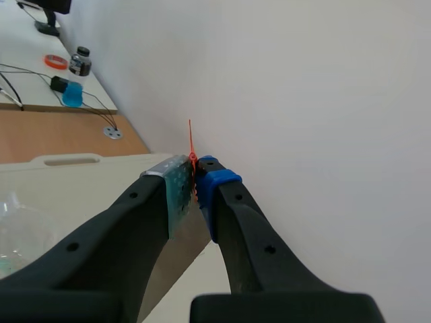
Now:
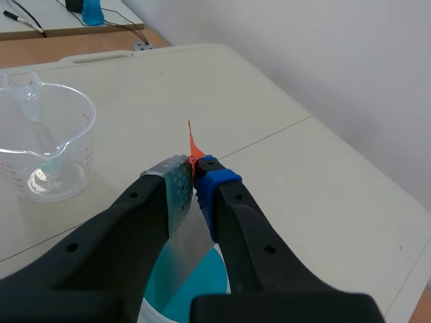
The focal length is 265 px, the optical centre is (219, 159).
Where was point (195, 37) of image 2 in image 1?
[159, 134]
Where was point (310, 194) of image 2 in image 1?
hidden
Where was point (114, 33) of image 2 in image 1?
[88, 115]
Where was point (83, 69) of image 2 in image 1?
[53, 172]
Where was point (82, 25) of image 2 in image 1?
[60, 105]
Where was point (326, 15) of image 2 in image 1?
[260, 150]
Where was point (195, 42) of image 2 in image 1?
[159, 137]
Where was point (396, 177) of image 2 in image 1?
hidden
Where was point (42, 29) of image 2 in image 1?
[21, 104]
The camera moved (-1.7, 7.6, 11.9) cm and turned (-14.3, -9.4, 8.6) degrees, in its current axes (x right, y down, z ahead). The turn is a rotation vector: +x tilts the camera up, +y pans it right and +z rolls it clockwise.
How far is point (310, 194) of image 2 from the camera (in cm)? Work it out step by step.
Same point in image 1: hidden, so can't triangulate
Depth ≈ 36.9 cm
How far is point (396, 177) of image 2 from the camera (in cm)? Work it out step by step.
Same point in image 1: hidden, so can't triangulate
Depth ≈ 54.3 cm
